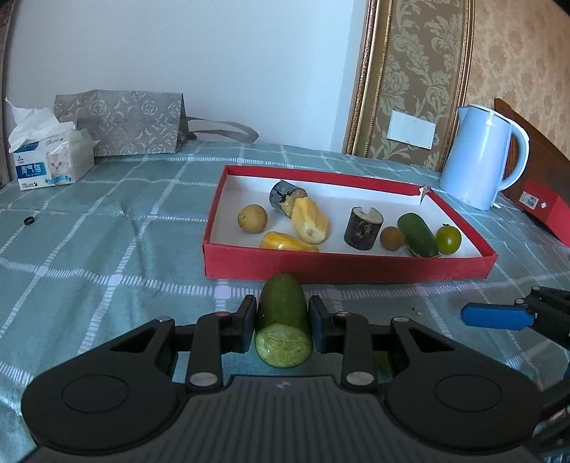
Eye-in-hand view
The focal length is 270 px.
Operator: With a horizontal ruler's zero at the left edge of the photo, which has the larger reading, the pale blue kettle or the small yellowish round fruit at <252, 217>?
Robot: the pale blue kettle
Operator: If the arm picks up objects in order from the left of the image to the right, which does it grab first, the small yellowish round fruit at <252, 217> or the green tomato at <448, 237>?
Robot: the small yellowish round fruit
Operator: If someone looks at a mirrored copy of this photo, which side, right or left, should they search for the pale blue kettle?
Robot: left
